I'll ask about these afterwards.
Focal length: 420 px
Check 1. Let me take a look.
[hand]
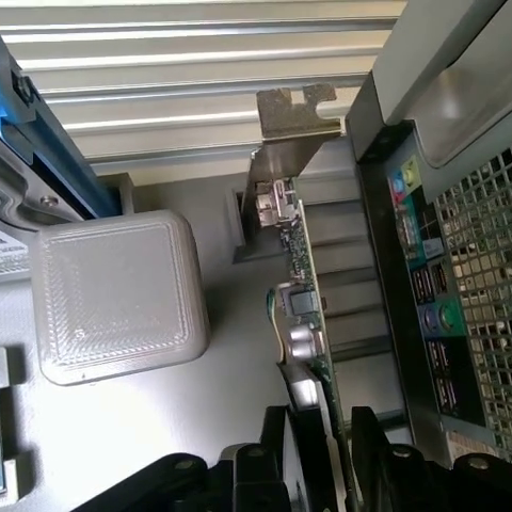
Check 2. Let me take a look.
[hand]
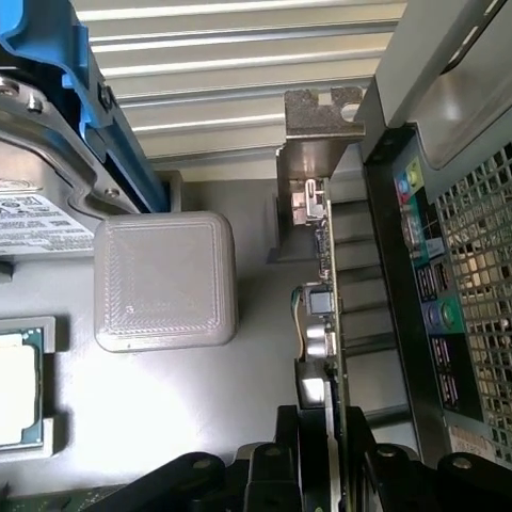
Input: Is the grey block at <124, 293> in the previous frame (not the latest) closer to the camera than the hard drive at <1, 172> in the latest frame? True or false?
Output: true
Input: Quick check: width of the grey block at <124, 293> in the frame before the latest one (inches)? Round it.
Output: 1 inch
